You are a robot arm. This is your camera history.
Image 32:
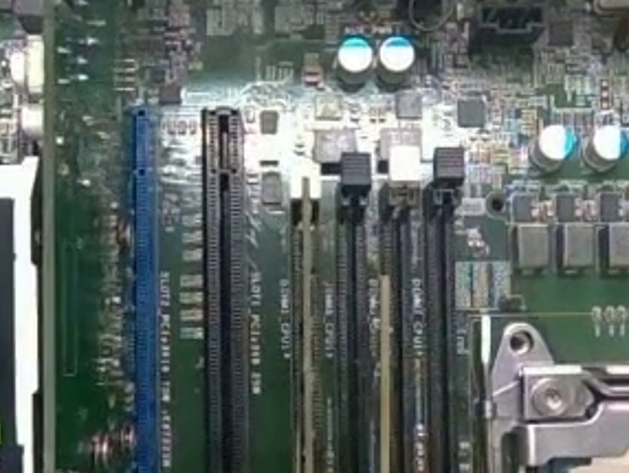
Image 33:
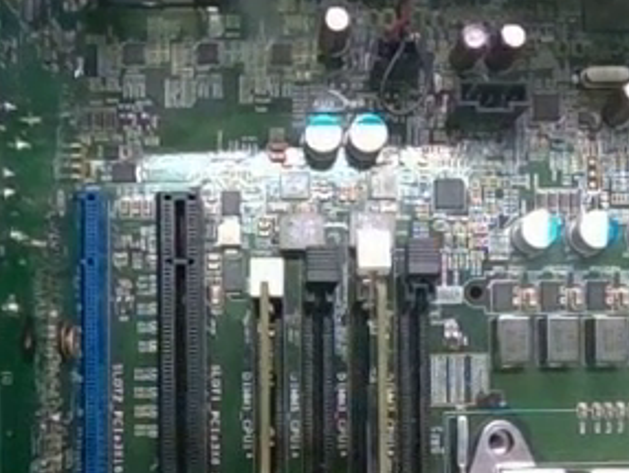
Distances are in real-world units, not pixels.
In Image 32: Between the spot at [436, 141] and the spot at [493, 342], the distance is 48mm.
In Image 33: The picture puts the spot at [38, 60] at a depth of 150mm.
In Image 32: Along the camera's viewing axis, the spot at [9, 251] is 131mm out.
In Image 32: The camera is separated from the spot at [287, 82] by 208mm.
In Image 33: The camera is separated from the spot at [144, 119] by 192mm.
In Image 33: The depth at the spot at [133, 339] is 185mm.
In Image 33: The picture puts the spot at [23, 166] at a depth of 139mm.
